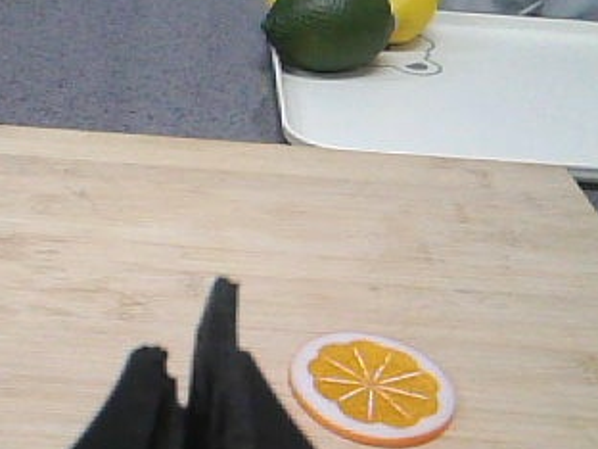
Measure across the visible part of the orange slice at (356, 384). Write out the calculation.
Physical size ≈ 5.8 cm
Endpoints: (291, 363), (451, 416)
Size in the image = √((451 − 291)² + (416 − 363)²) = 169 px
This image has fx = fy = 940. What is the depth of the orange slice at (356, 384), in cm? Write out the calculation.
Depth = focal length × physical size / size in the image = 940 × 5.8 / 169 = 32.3 cm
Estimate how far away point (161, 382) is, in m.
0.111
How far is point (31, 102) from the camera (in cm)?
57.5
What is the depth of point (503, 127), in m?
0.584
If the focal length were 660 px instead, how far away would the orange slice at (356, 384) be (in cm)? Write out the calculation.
Depth = focal length × physical size / size in the image = 660 × 5.8 / 169 = 22.7 cm
